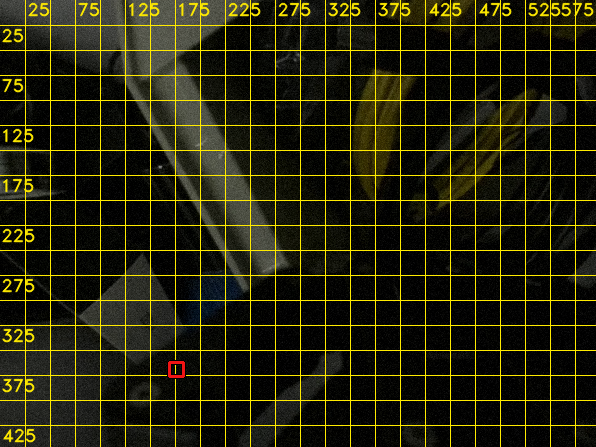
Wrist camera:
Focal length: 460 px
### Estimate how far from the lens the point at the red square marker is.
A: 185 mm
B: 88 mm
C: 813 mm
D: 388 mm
B

